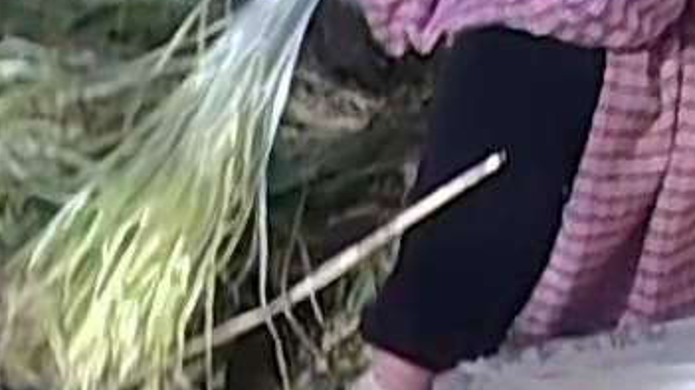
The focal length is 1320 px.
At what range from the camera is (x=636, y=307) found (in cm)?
113.1

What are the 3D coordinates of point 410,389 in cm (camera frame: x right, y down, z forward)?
(5.6, 17.0, 115.2)

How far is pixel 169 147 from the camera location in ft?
4.326

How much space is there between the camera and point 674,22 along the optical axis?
1041 mm

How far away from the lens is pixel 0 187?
1.414m

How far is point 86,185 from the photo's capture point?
136.4 centimetres

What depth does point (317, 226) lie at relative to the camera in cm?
143.7

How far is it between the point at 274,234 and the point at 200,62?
0.670ft

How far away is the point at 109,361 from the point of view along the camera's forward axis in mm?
1207

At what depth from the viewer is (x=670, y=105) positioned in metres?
1.057

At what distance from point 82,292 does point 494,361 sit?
46.8 cm

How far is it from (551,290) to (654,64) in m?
0.209

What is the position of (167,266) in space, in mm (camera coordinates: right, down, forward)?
(-166, 66, 1233)

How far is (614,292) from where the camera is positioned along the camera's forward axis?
1125 millimetres

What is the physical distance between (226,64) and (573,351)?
0.461 meters

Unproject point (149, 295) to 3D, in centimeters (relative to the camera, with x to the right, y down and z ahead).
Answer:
(-18.1, 9.3, 122.3)

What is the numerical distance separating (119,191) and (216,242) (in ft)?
0.453
